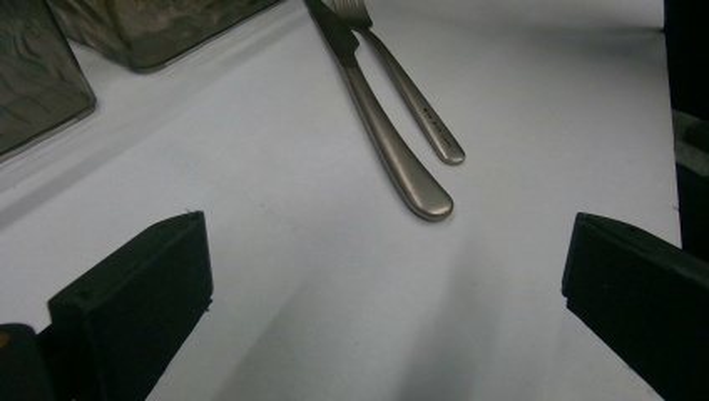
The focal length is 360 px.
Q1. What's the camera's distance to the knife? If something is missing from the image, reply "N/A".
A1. about 0.180m

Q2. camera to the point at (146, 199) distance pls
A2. about 0.146m

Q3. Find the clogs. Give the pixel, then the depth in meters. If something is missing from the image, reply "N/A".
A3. N/A

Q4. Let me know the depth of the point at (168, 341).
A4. about 0.067m

